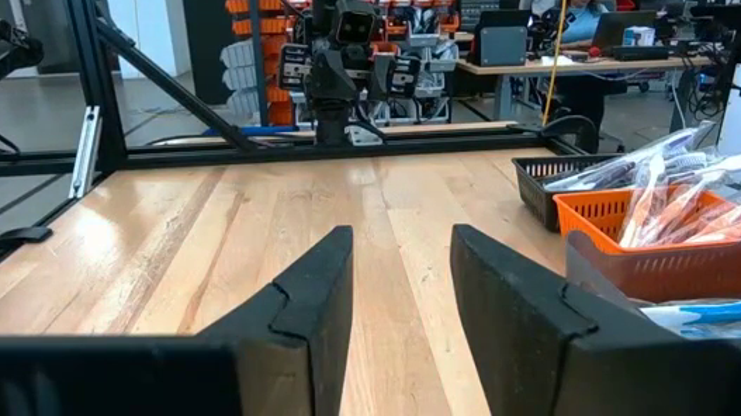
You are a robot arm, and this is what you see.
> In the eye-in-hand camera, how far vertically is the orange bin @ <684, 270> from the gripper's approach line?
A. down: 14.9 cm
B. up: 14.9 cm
A. down: 14.9 cm
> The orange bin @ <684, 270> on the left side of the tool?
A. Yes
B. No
B. No
